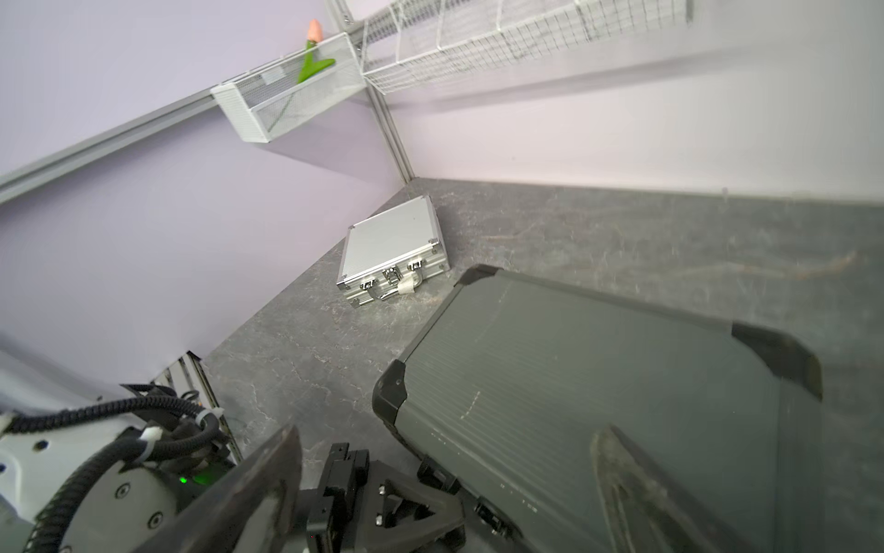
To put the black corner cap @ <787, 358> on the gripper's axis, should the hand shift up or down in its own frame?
Down.
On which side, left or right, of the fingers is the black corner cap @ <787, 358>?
Right.
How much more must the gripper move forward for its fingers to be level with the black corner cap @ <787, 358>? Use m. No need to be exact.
0.11m.
